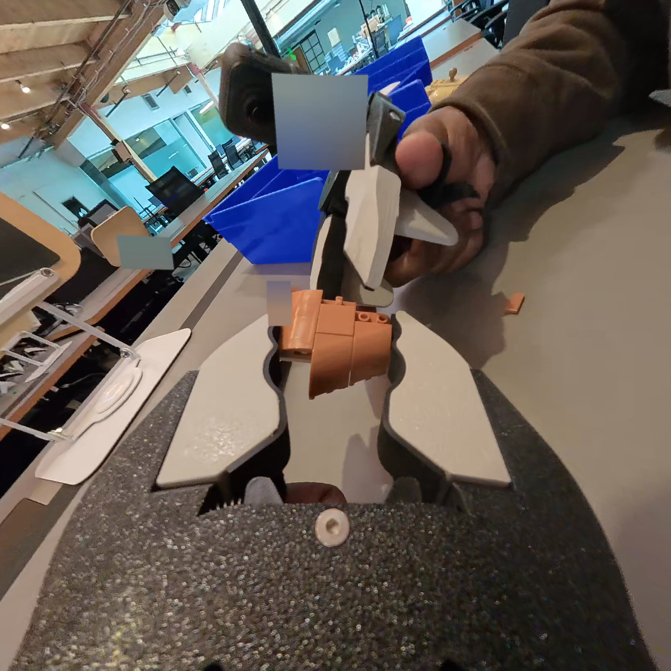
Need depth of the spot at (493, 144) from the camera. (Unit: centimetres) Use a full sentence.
The range from the camera to the spot at (493, 144) is 20.7 centimeters.
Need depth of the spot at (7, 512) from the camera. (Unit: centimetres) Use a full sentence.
The range from the camera to the spot at (7, 512) is 34.1 centimeters.
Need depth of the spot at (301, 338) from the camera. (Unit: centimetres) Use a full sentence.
The range from the camera to the spot at (301, 338) is 11.7 centimeters.
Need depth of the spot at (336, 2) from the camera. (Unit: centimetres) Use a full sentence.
The range from the camera to the spot at (336, 2) is 469.9 centimeters.
